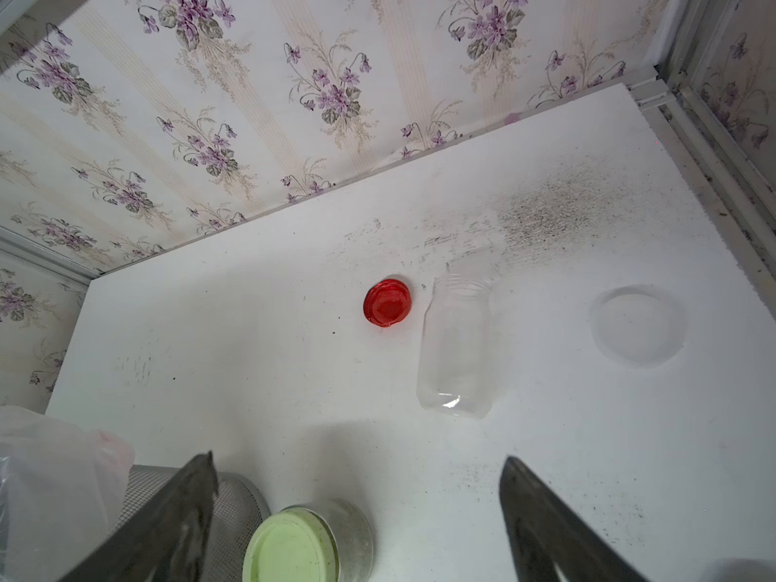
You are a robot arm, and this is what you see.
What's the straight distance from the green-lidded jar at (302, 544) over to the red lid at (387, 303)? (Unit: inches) Just about 10.4 in.
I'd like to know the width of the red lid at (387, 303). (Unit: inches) I'd put it at 2.6 in.
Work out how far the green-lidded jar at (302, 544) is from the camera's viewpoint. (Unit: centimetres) About 27.1 cm.
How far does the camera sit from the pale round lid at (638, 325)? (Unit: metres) 0.321 m from the camera.
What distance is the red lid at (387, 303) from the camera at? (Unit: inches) Approximately 17.4 in.
